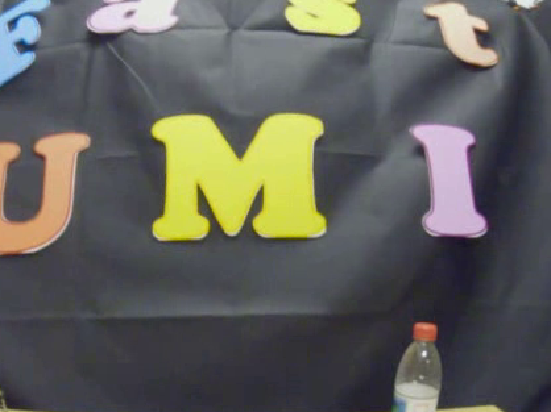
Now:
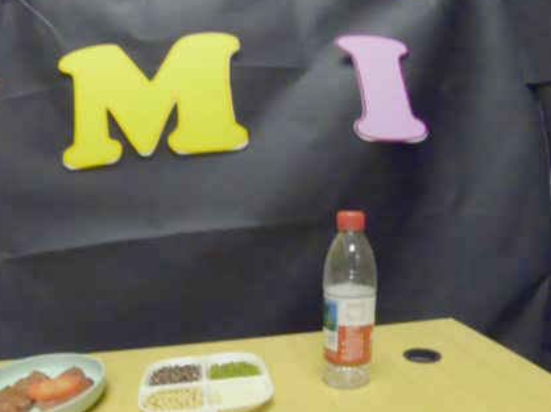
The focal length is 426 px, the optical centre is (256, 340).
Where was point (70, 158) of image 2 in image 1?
[159, 229]
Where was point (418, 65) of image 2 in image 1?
[483, 153]
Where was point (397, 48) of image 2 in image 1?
[465, 138]
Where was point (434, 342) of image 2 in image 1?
out of view
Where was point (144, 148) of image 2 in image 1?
[230, 227]
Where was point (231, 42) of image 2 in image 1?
[315, 126]
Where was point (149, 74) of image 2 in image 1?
[238, 152]
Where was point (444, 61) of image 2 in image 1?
[506, 147]
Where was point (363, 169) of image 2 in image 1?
[427, 262]
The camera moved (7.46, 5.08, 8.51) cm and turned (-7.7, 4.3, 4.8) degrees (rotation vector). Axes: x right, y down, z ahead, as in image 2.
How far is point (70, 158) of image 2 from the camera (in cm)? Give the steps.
In image 1: (159, 229)
Lens distortion: too large to triangulate
Estimated depth ~ 68.4 cm
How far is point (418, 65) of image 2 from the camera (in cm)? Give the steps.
In image 1: (483, 153)
Lens distortion: too large to triangulate
Estimated depth ~ 68.3 cm
